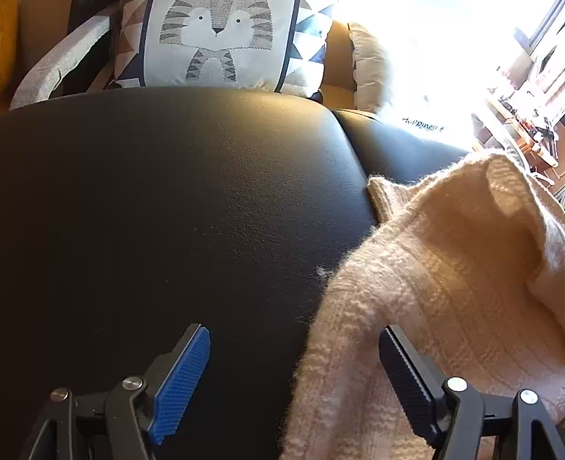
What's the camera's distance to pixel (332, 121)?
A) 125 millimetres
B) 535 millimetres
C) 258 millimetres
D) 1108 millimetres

C

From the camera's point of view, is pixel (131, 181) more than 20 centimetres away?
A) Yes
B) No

B

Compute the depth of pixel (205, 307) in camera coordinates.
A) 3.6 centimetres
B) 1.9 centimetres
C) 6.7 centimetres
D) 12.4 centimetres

D

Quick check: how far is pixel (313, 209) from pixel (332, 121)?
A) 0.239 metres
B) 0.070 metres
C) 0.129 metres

C

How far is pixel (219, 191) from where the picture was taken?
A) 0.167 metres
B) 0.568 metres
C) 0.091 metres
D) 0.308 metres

A

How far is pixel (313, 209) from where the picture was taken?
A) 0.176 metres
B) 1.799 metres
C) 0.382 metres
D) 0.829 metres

A

